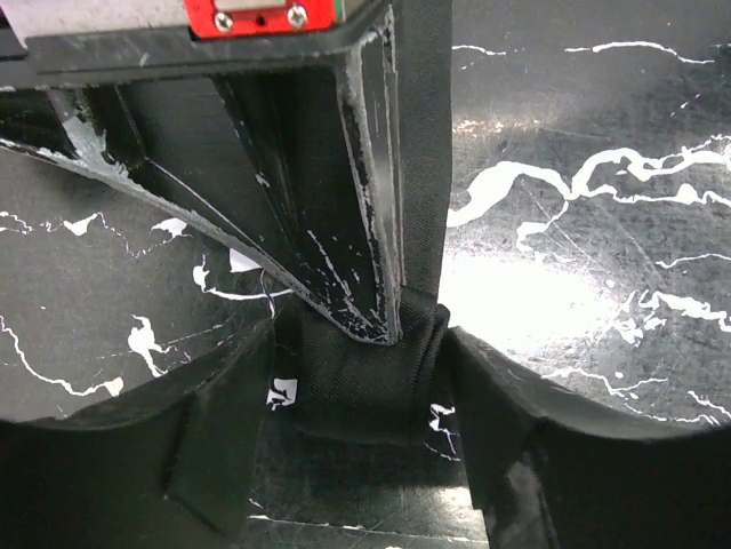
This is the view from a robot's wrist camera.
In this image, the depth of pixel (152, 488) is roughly 2.6 in.
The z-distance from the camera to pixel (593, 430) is 2.7 in.
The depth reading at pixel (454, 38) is 6.4 in.
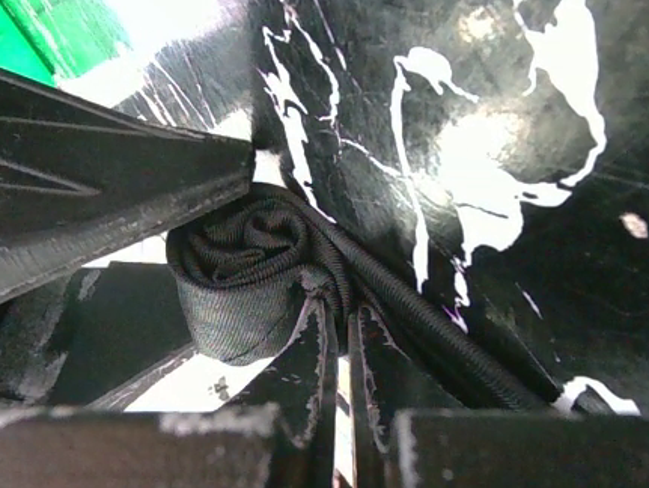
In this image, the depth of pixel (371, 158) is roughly 3.8 in.
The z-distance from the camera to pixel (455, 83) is 2.6 in.
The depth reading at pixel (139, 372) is 6.4 in.
